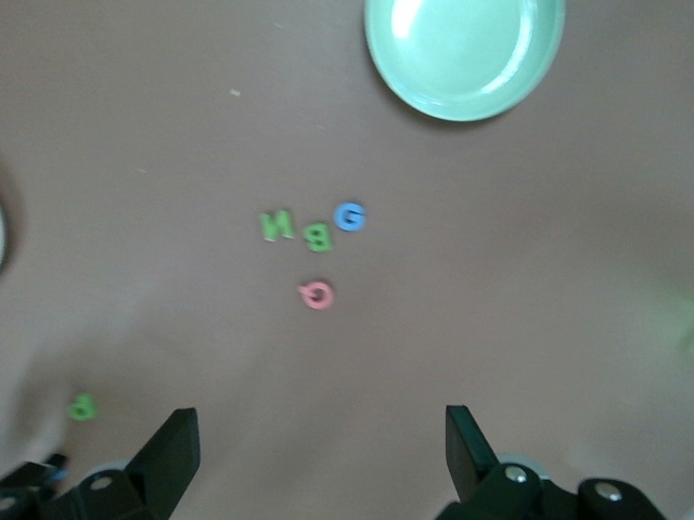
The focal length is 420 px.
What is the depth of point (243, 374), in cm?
52.4
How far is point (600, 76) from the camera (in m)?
0.460
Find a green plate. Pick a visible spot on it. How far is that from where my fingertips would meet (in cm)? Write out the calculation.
Where the fingertips would meet: pixel (321, 414), depth ≈ 16.4 cm
Green plate: pixel (464, 54), depth ≈ 44.4 cm
Forward = object depth - fingertip depth = 44.4 - 16.4 = 28.0 cm
Right of the fingertips ≈ 13.3 cm
Down from the fingertips ≈ -28.1 cm
Total distance = sqrt(forward^2 + right^2 + down^2) = sqrt(28.0^2 + 13.3^2 + (-28.1)^2) = 41.8 cm
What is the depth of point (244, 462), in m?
0.556
